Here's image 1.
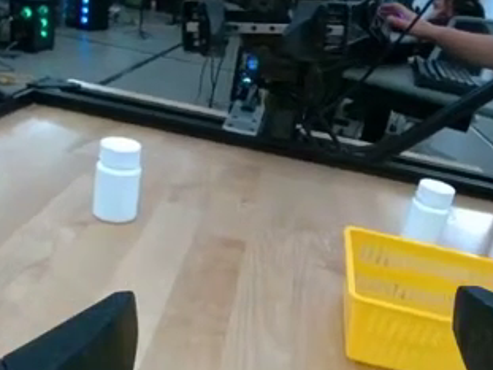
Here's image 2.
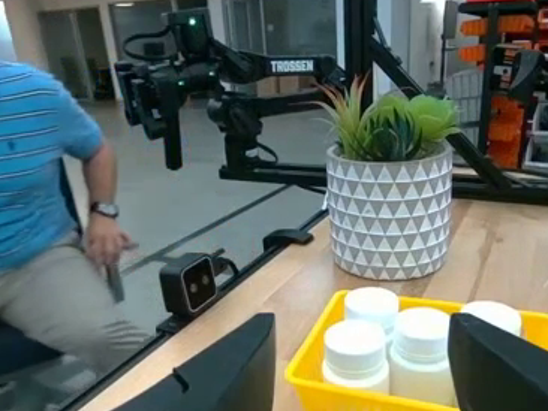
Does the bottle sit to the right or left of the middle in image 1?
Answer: Left
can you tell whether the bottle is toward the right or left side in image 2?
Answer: Right
